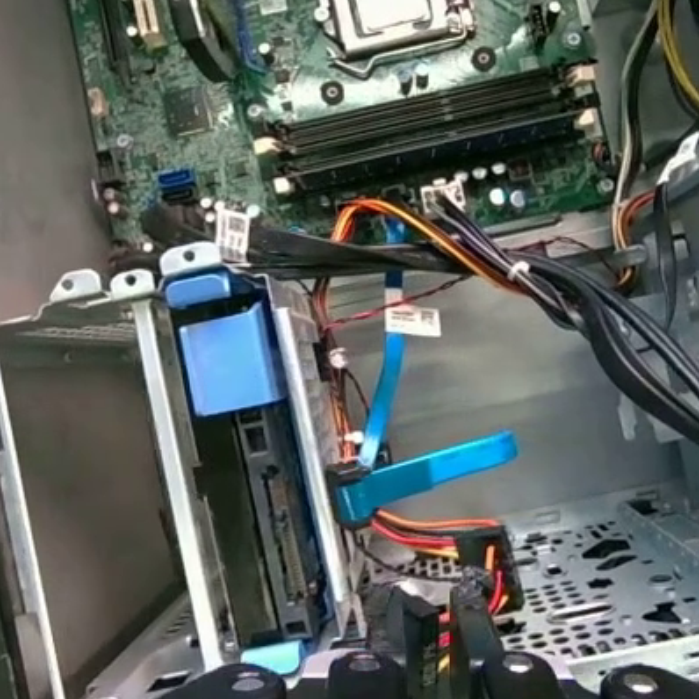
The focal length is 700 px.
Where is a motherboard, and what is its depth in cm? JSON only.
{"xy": [287, 65], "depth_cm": 33.8}
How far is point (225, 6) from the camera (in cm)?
30.2
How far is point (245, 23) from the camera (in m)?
0.333
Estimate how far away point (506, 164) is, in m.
0.326
